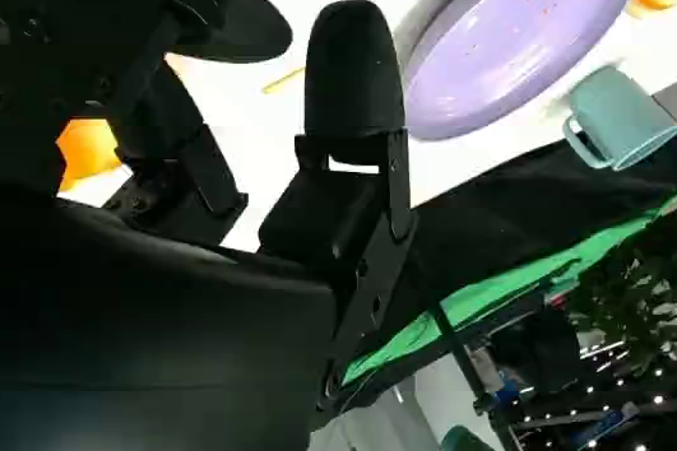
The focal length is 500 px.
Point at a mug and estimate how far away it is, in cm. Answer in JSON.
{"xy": [624, 122], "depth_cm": 51.4}
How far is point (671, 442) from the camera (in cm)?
496.4
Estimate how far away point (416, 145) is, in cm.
48.3
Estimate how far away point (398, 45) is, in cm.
32.1
